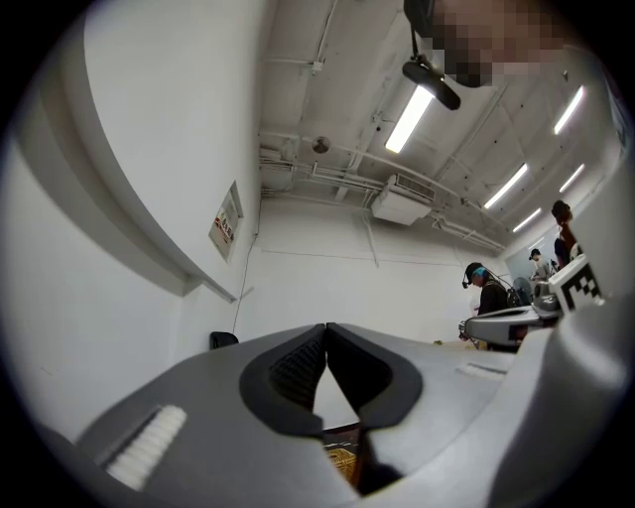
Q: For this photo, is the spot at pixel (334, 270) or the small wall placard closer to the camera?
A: The small wall placard
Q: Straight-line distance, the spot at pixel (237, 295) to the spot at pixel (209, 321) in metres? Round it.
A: 0.5 m
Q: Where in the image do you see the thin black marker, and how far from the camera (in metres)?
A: I can't see the thin black marker here.
